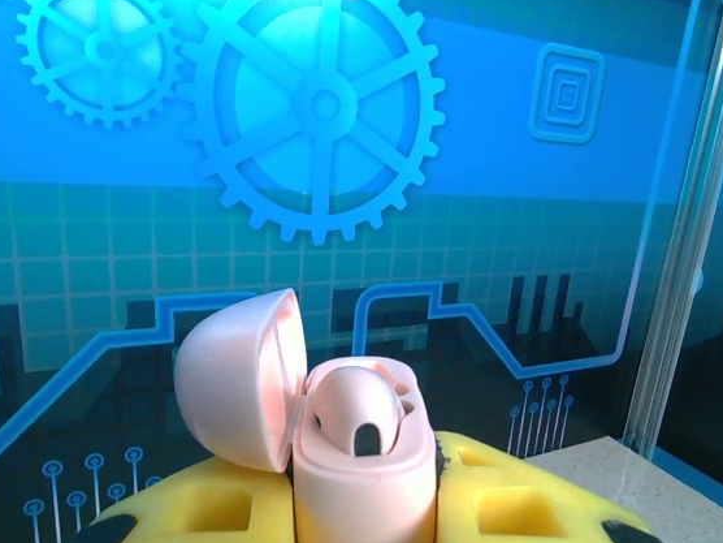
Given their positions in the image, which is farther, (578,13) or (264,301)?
(578,13)

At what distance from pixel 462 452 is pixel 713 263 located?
0.868 m

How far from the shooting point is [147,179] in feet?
1.536

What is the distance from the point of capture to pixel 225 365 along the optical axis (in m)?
0.064

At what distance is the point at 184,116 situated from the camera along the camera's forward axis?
46.9 centimetres

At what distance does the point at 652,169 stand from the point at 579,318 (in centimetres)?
24.5

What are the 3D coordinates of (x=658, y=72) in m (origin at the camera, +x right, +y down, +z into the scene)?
(0.416, -0.278, 0.705)

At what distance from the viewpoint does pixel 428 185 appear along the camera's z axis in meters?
0.597

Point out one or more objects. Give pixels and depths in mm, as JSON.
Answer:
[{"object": "glossy pale pink charging case", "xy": [363, 487], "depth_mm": 61}]

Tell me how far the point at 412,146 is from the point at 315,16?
170 millimetres

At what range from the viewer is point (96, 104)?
1.434ft

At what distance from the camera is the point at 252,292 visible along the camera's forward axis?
537 mm

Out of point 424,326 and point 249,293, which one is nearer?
point 249,293

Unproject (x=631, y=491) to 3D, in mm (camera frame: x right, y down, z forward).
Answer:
(390, 318, 722)

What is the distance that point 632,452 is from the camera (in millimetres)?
821

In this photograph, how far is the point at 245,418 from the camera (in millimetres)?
62

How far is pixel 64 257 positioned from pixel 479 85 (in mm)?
476

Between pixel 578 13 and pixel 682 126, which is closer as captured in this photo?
pixel 578 13
